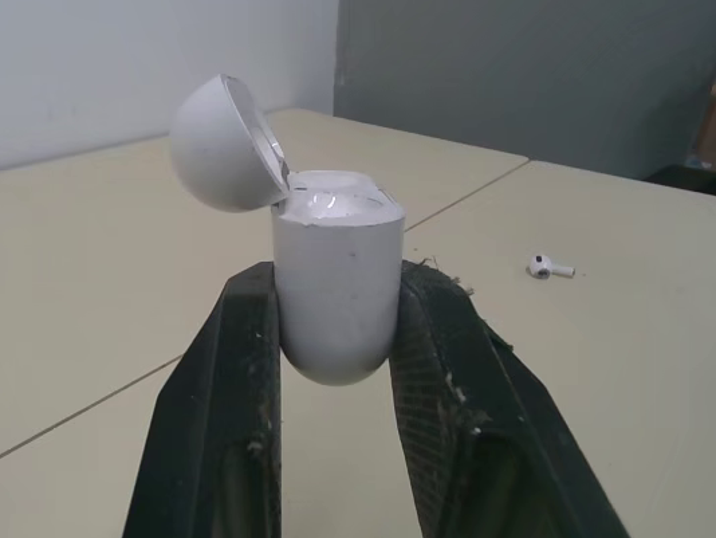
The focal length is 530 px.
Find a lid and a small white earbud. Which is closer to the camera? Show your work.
Lid: at (225, 150), depth ~ 7.3 cm
Small white earbud: at (541, 267), depth ~ 34.7 cm
Comparison: 7.3 < 34.7
Answer: lid
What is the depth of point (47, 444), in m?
0.230
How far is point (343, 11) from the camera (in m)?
0.834
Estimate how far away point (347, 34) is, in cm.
84.1
